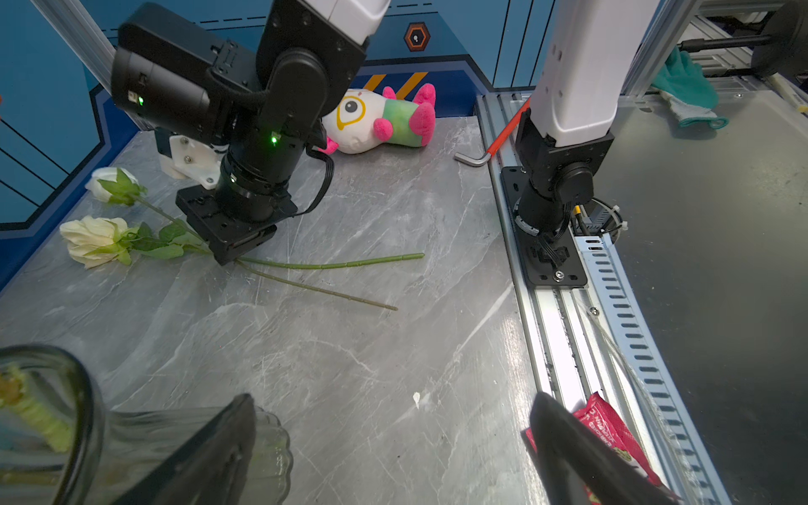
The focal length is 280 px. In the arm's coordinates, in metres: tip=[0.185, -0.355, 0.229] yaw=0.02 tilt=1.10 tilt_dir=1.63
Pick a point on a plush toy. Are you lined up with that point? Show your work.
Plush toy: pixel (384, 116)
Spot straight below the gripper: (411, 449)
Error right in the image ≈ -0.021 m
Error up in the image ≈ 0.414 m
Image right, in the arm's axes = (cos(yaw), sin(yaw)) = (cos(0.02), sin(0.02)) = (1.000, 0.020)
Image up, in the arm's axes = (-sin(yaw), cos(yaw)) = (-0.020, 1.000)
Move = error right × image right + error up × image up = -0.021 × (1.000, 0.020) + 0.414 × (-0.020, 1.000) = (-0.029, 0.414) m
New position = tip + move = (0.185, -0.355) + (-0.029, 0.414) = (0.156, 0.059) m
Length of the move = √((-0.029)² + 0.414²) = 0.415 m
Lined up (within 0.02 m)? 0.415 ≥ 0.02, so no
